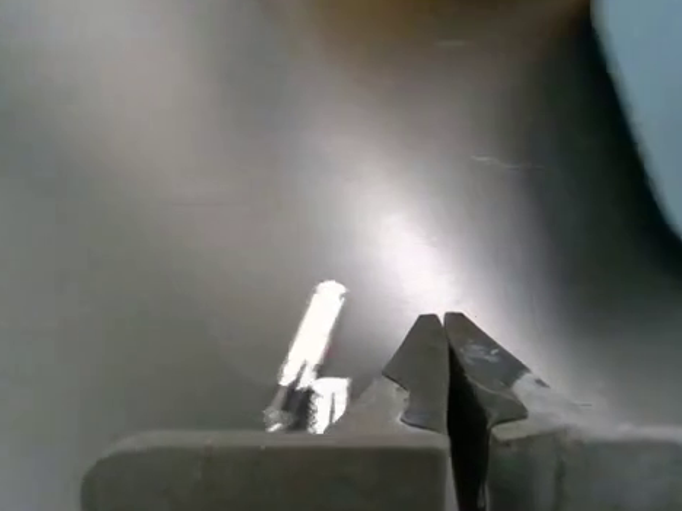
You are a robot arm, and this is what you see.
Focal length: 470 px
Prompt: Give the depth of the spot at pixel [104, 165] relative to the camera. (in cm)
Response: 16

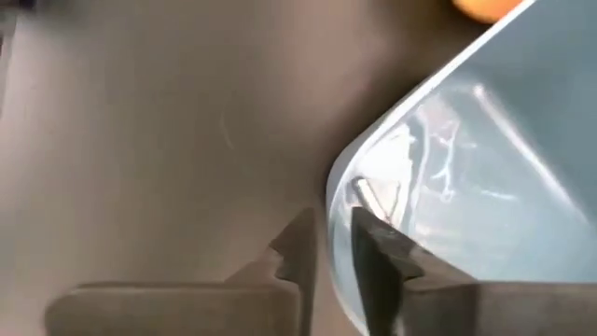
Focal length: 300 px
Prompt: Give the depth of the spot at pixel [133, 190] relative to the camera. (in cm)
Response: 21

